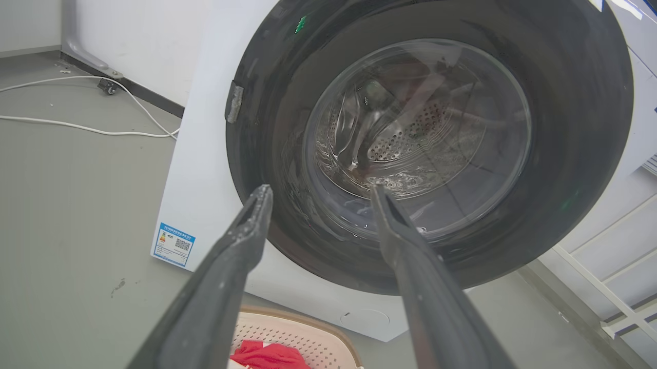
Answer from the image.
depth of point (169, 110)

101.3 centimetres

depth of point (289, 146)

35.7 centimetres

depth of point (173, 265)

57.4 centimetres

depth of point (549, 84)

27.1 centimetres

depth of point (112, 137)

78.1 centimetres

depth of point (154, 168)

76.7 centimetres

